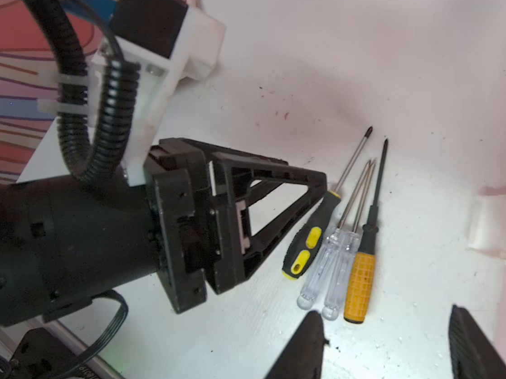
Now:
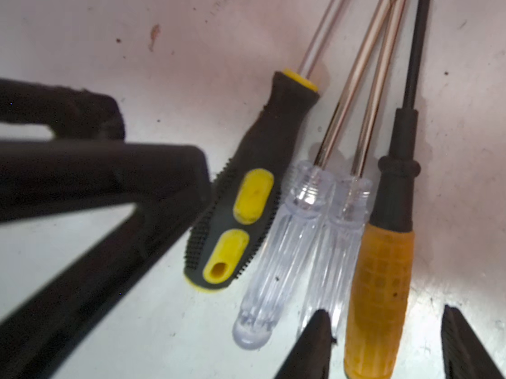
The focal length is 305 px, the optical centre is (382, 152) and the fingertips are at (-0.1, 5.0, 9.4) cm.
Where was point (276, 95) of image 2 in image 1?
[325, 199]
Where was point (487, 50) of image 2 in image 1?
[406, 183]
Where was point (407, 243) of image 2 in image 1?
[372, 259]
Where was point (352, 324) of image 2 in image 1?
[348, 292]
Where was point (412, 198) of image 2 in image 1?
[375, 241]
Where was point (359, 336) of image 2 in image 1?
[351, 297]
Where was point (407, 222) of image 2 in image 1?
[372, 250]
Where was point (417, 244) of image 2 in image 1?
[378, 264]
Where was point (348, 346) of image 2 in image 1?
[346, 301]
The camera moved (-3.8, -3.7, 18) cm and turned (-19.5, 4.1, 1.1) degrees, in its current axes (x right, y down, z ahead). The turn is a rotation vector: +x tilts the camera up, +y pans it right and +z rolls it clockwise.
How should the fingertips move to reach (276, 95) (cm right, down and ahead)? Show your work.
Same point in image 1: (325, 199)
Lens distortion: small
With the camera's turn undone = (325, 199) rotated by (19.5, -4.1, -1.1) degrees = (301, 95)
Parallax in x = 301 − 276 = 25 px
Pixels from centre = 301 − 382 = -81 px
Depth = (focal length × move right − pixels from centre × move ahead) ÷ parallax = (305 × (-3.8) − (-81) × 18) ÷ 25 = (-1159 − (-1458)) ÷ 25 = 299 ÷ 25 = 12.0 cm
Right of the camera ≈ -4.1 cm
Down from the camera ≈ -2.1 cm
From the fingertips = (right, down, depth) − fingertips = (-4.1, -2.1, 12.0) − (-0.1, 5.0, 9.4) = (-4.0, -7.1, 2.6) cm
Would closing now pinch that exact spot? no
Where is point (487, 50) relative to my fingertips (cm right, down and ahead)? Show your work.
Same point in image 1: (406, 183)
Lens distortion: small
With the camera's turn undone = (406, 183) rotated by (19.5, -4.1, -1.1) degrees = (384, 77)
Parallax in x = 384 − 487 = -103 px
Pixels from centre = 384 − 382 = 2 px
Depth = (focal length × move right − pixels from centre × move ahead) ÷ parallax = (305 × (-3.8) − 2 × 18) ÷ (-103) = (-1159 − 36) ÷ (-103) = -1195 ÷ (-103) = 11.6 cm
Right of the camera ≈ 4.1 cm
Down from the camera ≈ -3.7 cm
From the fingertips = (right, down, depth) − fingertips = (4.1, -3.7, 11.6) − (-0.1, 5.0, 9.4) = (4.2, -8.7, 2.2) cm
Would closing now pinch that exact spot? no
